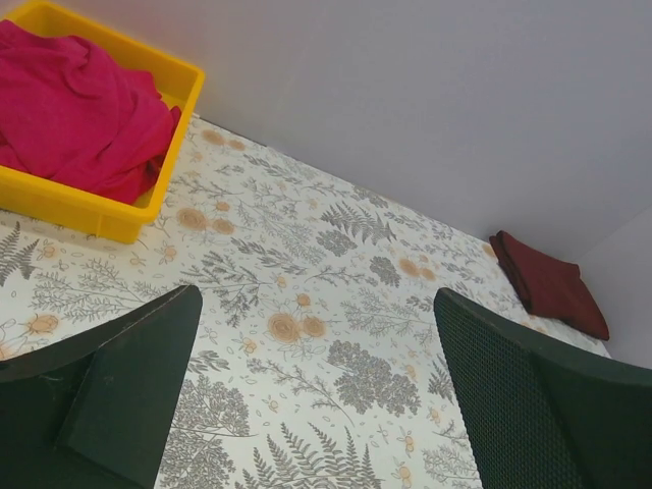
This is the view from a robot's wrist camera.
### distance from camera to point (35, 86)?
45.2 centimeters

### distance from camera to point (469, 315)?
11.6 centimeters

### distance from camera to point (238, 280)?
47.7 centimeters

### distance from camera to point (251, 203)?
58.5 centimeters

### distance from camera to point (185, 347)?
13.6 centimeters

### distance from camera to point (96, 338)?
9.3 centimeters

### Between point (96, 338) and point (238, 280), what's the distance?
38.8 centimeters

